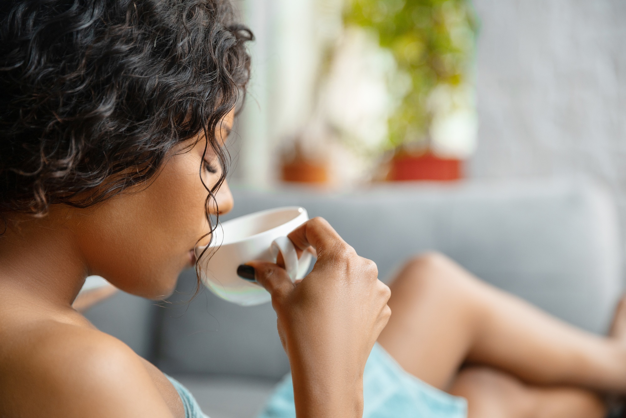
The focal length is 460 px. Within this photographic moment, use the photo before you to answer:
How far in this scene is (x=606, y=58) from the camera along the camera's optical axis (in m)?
1.61

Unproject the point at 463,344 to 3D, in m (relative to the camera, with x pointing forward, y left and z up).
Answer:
(1.01, -0.33, -0.30)

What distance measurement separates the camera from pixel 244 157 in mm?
2553

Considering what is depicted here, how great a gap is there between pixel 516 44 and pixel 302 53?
4.25 feet

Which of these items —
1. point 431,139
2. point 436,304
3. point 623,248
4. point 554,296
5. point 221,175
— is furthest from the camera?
point 431,139

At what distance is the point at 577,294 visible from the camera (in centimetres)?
121

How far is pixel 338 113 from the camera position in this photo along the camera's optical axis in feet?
8.23

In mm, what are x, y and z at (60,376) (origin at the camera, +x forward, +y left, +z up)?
(393, 216, -144)

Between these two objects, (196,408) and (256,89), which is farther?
(256,89)

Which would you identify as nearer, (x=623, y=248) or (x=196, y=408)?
(x=196, y=408)

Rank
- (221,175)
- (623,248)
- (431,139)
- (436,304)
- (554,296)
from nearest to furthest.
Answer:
(221,175) < (436,304) < (554,296) < (623,248) < (431,139)

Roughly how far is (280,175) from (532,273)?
1.35m

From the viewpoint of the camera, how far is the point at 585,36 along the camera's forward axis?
161cm

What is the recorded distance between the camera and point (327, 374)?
1.62 feet

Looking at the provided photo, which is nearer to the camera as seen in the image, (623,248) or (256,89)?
(623,248)

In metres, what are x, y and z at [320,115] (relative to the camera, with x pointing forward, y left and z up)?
(2.35, -0.04, 0.48)

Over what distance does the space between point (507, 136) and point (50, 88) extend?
1.66 m

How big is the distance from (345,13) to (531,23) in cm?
89

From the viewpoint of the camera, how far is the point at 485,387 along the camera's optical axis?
3.30 feet

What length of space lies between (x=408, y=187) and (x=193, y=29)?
106 cm

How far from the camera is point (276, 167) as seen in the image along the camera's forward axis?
99.5 inches

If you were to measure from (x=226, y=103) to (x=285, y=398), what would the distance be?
2.01 ft

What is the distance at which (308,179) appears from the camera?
210 centimetres
